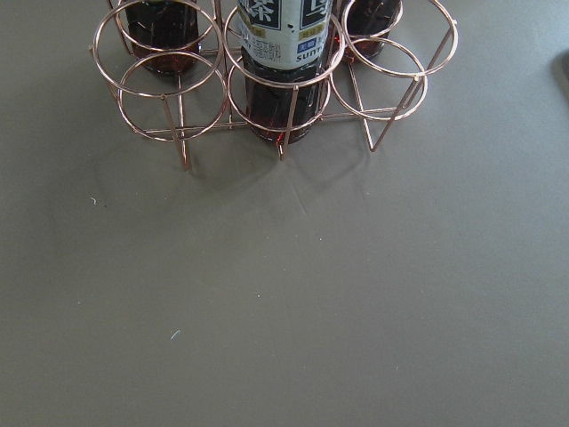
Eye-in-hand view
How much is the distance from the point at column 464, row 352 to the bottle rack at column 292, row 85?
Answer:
My estimate is 26.1 cm.
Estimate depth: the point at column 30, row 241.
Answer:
Roughly 34.3 cm from the viewpoint.
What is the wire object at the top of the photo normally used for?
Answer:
Holding bottles or cups
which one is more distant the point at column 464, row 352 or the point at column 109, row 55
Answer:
The point at column 109, row 55, I'd say.
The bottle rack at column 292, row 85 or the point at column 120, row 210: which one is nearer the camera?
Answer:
It's the bottle rack at column 292, row 85.
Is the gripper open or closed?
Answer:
Can't tell; no gripper is clearly visible
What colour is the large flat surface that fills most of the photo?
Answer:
The surface is grey.
